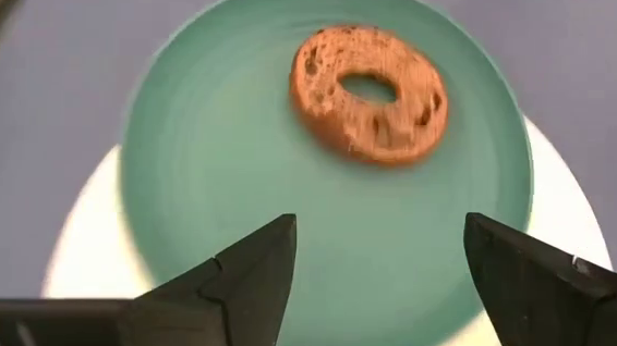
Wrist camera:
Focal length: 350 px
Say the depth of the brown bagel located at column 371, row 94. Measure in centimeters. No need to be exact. 24 cm
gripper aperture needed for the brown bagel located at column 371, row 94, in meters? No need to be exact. 0.11 m
